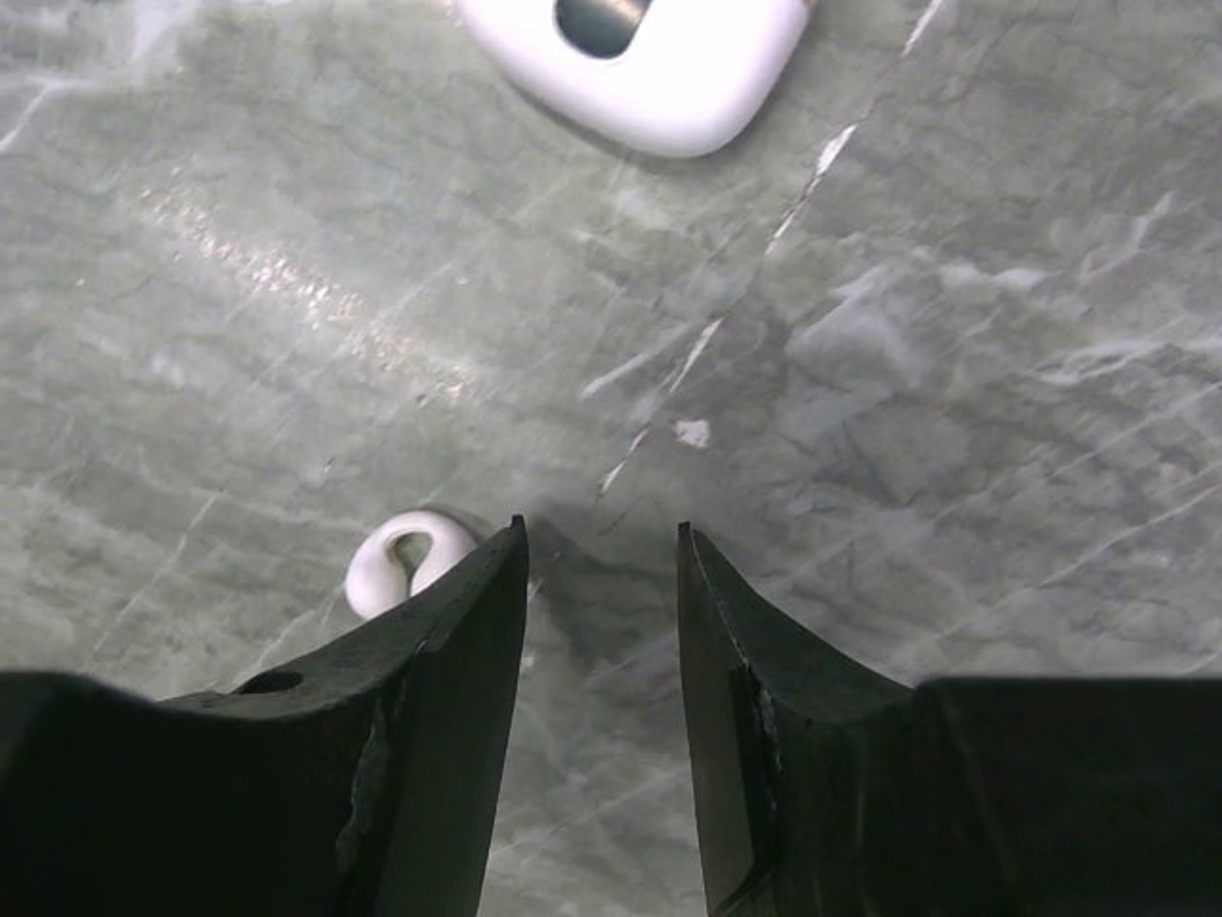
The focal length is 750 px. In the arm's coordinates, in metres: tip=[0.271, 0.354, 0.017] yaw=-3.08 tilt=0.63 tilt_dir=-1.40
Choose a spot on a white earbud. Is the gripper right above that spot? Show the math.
White earbud: at (375, 583)
Where the gripper would land: (600, 539)
Error right in the image ≈ -0.045 m
Error up in the image ≈ -0.008 m
Image right, in the arm's axes = (cos(yaw), sin(yaw)) = (cos(-3.08), sin(-3.08)) = (-0.998, -0.062)
Image up, in the arm's axes = (-sin(yaw), cos(yaw)) = (0.062, -0.998)
Move = error right × image right + error up × image up = -0.045 × (-0.998, -0.062) + (-0.008) × (0.062, -0.998) = (0.044, 0.011) m
New position = tip + move = (0.271, 0.354) + (0.044, 0.011) = (0.315, 0.365) m
Distance to move = √(0.044² + 0.011²) = 0.045 m
Lined up (within 0.02 m)? 0.045 ≥ 0.02, so no
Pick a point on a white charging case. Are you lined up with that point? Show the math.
White charging case: at (697, 67)
Where the gripper would land: (600, 539)
Error right in the image ≈ 0.018 m
Error up in the image ≈ 0.082 m
Image right, in the arm's axes = (cos(yaw), sin(yaw)) = (cos(-3.08), sin(-3.08)) = (-0.998, -0.062)
Image up, in the arm's axes = (-sin(yaw), cos(yaw)) = (0.062, -0.998)
Move = error right × image right + error up × image up = 0.018 × (-0.998, -0.062) + 0.082 × (0.062, -0.998) = (-0.013, -0.083) m
New position = tip + move = (0.271, 0.354) + (-0.013, -0.083) = (0.258, 0.271) m
Distance to move = √((-0.013)² + (-0.083)²) = 0.084 m
Lined up (within 0.02 m)? 0.084 ≥ 0.02, so no
